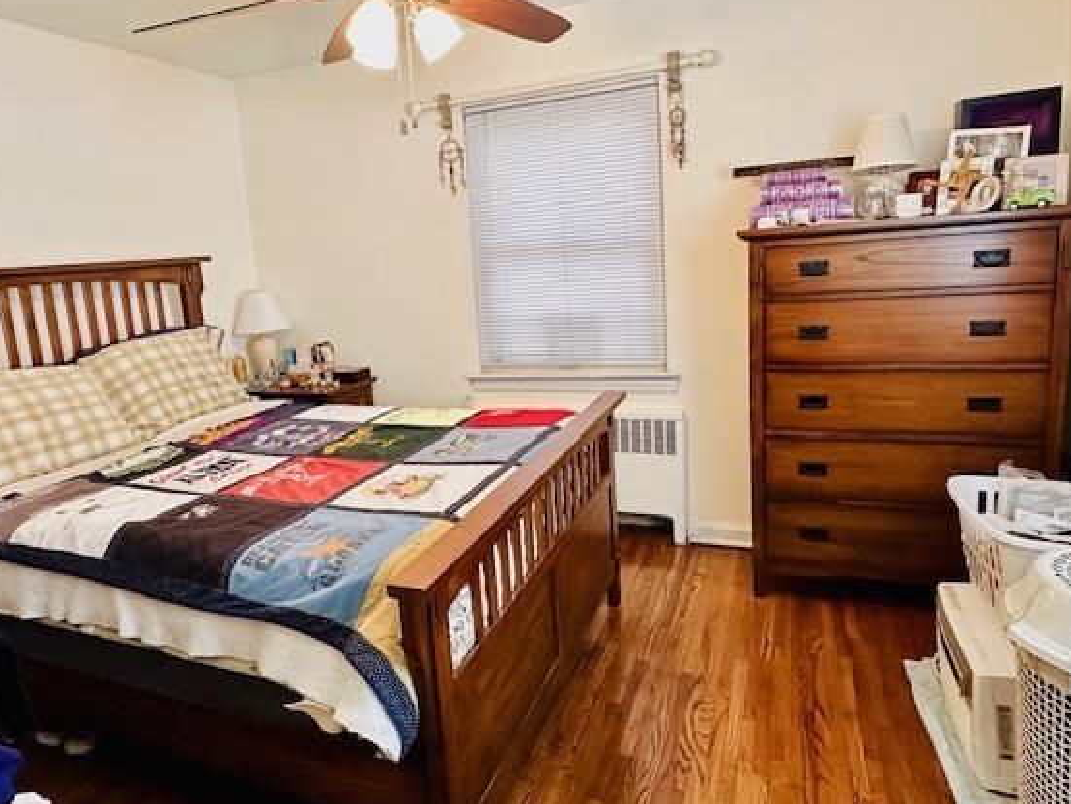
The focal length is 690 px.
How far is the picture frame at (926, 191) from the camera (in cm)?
245.3
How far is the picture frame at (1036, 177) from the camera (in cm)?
212.7
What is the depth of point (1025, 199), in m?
2.108
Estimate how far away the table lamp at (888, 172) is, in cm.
235.2
